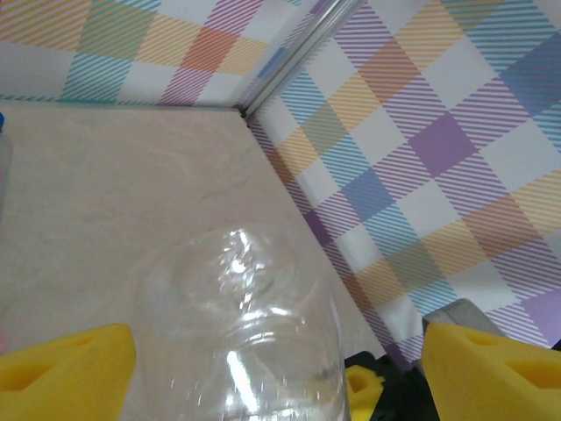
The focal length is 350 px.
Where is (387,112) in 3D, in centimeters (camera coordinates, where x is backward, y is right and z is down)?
(-67.4, 22.1, -19.4)

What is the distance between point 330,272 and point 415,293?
0.18m

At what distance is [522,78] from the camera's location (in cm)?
54.0

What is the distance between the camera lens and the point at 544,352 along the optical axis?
0.07 m

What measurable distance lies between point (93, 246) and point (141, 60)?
306 millimetres

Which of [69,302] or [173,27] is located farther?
[173,27]

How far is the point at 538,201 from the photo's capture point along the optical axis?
0.56 m

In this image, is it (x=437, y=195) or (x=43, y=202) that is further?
(x=437, y=195)

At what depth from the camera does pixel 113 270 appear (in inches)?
16.90

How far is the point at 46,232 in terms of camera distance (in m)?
0.40

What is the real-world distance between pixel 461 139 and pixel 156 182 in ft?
1.74

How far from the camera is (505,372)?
64mm

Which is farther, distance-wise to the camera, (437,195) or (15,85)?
(437,195)

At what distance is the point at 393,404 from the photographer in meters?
0.20

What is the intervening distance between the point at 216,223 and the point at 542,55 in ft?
1.87

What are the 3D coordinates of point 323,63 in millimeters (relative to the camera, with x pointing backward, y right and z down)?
(-731, 101, -316)

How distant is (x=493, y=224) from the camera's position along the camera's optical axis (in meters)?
0.60

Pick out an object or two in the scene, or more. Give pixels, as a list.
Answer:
- clear bottle (250, 342)
